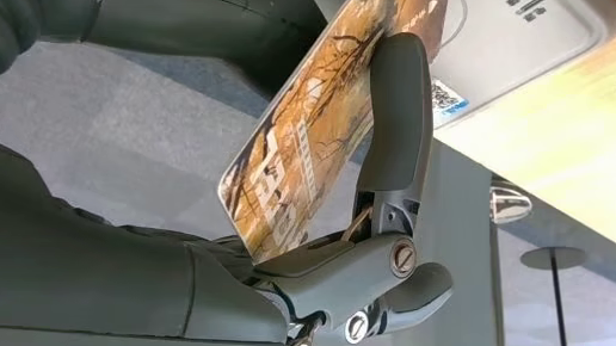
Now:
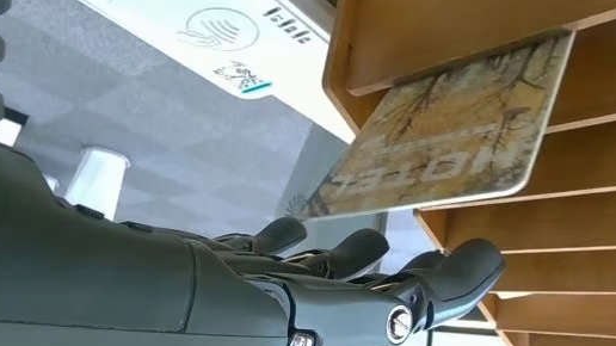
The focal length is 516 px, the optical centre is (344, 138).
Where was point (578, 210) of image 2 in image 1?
out of view
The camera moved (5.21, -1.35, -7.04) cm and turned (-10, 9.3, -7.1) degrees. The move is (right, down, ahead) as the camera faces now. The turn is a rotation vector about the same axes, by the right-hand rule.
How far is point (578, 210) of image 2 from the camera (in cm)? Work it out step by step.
In image 1: out of view, so can't triangulate
Depth by eye: about 17.1 cm
